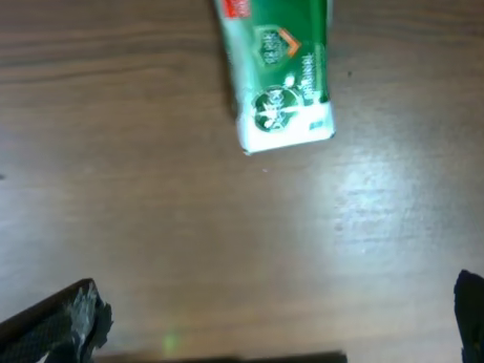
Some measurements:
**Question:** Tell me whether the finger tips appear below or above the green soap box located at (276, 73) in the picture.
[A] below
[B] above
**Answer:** A

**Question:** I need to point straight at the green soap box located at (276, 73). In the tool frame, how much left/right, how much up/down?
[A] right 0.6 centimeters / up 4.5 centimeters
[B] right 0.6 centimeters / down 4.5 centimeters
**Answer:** A

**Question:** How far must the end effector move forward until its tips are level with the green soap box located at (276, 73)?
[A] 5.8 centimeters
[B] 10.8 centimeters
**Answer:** B

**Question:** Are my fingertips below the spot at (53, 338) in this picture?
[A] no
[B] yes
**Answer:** A

